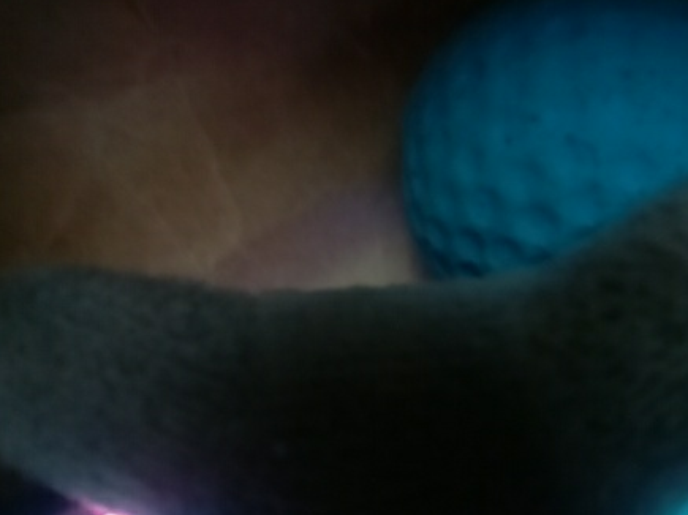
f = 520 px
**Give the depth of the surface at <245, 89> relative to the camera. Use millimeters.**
roughly 60 mm

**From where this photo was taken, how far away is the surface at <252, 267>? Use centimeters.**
roughly 7.1 cm

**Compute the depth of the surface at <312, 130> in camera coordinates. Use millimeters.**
roughly 66 mm

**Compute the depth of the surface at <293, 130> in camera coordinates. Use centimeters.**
roughly 6.5 cm

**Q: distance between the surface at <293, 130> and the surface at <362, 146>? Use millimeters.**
roughly 10 mm

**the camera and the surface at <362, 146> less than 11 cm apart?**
yes

